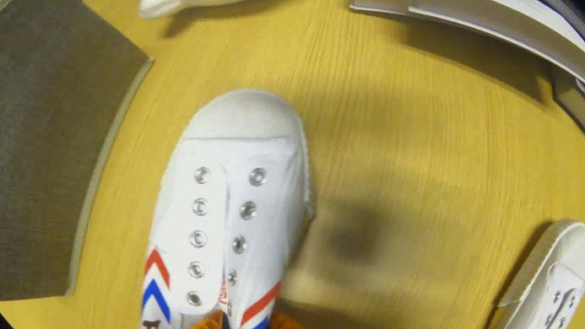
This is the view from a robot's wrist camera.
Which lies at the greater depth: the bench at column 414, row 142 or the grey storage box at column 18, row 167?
The bench is farther.

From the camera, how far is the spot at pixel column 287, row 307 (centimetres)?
It's roughly 16.3 cm from the lens.

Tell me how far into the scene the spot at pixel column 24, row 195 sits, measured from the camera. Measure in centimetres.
11.7 cm.

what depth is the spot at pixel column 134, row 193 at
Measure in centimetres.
19.9 cm, roughly.

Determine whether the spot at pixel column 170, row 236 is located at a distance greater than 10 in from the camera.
no

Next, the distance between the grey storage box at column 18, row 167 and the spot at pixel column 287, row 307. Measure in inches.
It's about 8.3 in.

